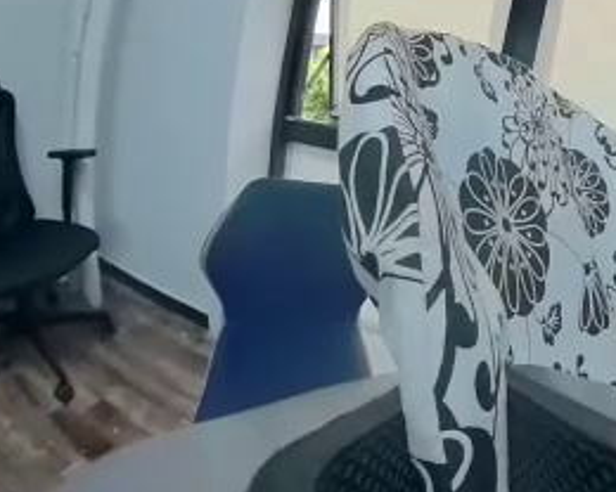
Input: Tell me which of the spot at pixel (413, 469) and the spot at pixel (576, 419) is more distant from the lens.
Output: the spot at pixel (413, 469)
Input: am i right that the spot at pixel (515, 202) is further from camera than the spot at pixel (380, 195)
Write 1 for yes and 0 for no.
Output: 1
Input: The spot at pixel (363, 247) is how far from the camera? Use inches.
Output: about 3.7 in
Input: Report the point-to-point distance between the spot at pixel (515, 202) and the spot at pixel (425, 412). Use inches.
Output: about 3.7 in
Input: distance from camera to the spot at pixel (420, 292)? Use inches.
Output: about 3.4 in
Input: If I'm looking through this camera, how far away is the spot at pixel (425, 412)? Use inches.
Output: about 3.3 in
